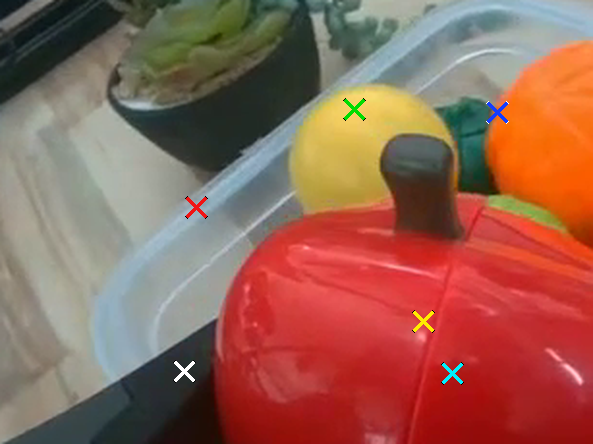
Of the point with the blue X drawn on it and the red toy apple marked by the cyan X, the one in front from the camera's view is the red toy apple marked by the cyan X.
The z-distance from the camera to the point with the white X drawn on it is 79 millimetres.
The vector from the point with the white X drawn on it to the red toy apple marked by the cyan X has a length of 36 millimetres.
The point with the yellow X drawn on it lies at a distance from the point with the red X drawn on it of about 146 millimetres.
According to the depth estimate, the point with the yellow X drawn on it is 59 millimetres from the camera.
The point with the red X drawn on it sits 198 millimetres from the camera.
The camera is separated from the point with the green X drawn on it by 161 millimetres.
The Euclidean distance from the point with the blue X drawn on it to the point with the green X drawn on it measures 39 millimetres.
